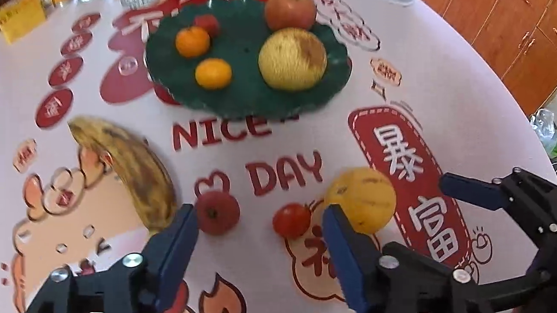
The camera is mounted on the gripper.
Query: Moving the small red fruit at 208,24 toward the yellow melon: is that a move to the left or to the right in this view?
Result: Right
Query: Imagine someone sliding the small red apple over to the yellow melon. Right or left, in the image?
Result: Right
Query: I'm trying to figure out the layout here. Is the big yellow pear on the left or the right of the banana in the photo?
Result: Right
